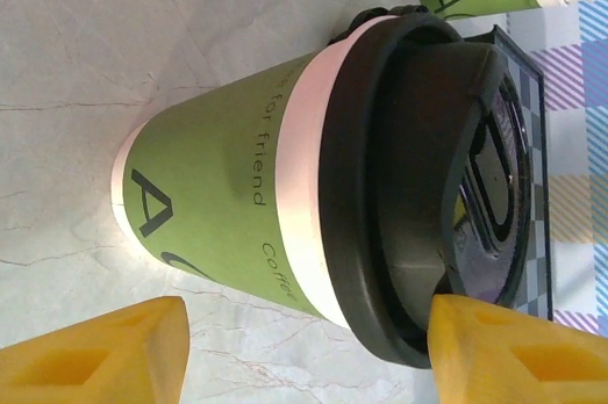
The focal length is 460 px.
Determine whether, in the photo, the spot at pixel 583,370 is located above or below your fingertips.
below

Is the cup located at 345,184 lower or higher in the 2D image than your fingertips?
higher

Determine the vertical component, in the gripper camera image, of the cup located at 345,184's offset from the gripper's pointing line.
1.2 in up

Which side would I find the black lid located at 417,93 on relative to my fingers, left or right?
right

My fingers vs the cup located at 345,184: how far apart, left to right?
0.3 in to the right

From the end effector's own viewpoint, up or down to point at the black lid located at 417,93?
up

